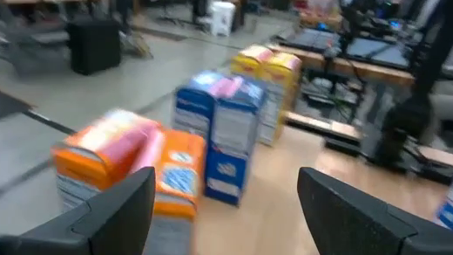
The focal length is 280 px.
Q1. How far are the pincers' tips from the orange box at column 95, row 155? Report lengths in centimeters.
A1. 9.8 cm

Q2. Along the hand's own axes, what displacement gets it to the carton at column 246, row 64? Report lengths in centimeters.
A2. Right by 4.9 cm, up by 0.8 cm, forward by 31.5 cm

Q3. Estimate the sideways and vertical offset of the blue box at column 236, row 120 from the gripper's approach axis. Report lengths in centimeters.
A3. Right by 1.9 cm, down by 2.7 cm

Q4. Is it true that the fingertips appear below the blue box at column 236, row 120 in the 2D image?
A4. Yes

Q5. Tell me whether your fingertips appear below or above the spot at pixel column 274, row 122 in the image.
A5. Below

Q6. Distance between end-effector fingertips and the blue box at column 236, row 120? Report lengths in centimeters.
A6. 16.2 cm

